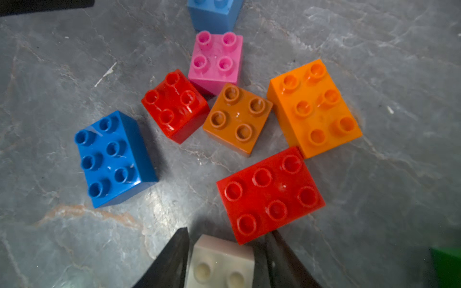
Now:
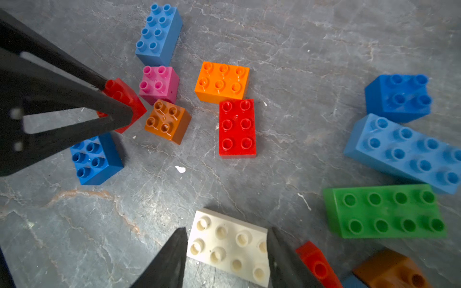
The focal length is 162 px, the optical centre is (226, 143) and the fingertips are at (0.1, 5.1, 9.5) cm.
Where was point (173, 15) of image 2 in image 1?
out of view
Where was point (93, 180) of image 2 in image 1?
[113, 201]
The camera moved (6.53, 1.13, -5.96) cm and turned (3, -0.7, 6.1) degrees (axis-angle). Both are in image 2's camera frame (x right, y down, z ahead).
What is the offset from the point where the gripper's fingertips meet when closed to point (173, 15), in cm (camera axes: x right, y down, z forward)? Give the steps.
Same point in image 1: out of view, so can't triangulate
Depth by eye ≈ 18.4 cm
Right of the camera ≈ -6.0 cm
Down from the camera ≈ -13.6 cm
From the fingertips = (right, down, depth) - fingertips = (-6.0, -13.6, 18.4) - (0.1, 5.1, 9.5) = (-6.1, -18.7, 8.9) cm
Between the fingers? no
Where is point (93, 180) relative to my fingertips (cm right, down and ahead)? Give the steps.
Same point in image 1: (113, 201)
Lens distortion: small
With the camera's turn undone = (113, 201) rotated by (-3, 0.7, -6.1) degrees = (121, 222)
Shift in y = 222 - 180 = 42 px
Pixels from centre = 222 - 143 = 79 px
Depth = (focal length * move down - pixels from centre * move ahead) / shift = (162 * 1.13 - 79 * (-5.96)) / 42 = (183.06 - (-470.84)) / 42 = 653.9 / 42 = 15.6 cm
Right of the camera ≈ -12.8 cm
Down from the camera ≈ 3.3 cm
From the fingertips = (right, down, depth) - fingertips = (-12.8, 3.3, 15.6) - (0.1, 5.1, 9.5) = (-12.9, -1.8, 6.1) cm
Between the fingers? no
